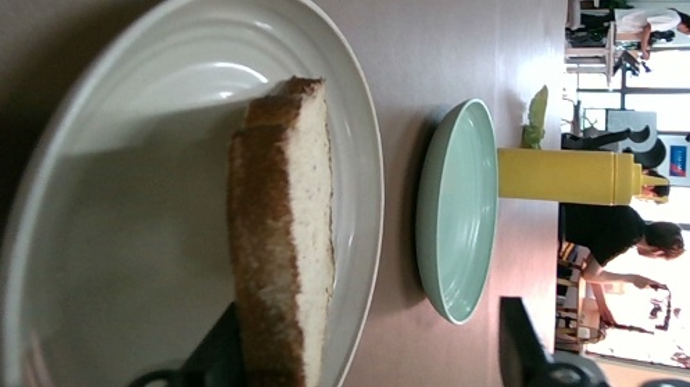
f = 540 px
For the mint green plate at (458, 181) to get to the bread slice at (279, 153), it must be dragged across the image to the left.
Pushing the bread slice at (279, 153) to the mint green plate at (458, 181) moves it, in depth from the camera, farther
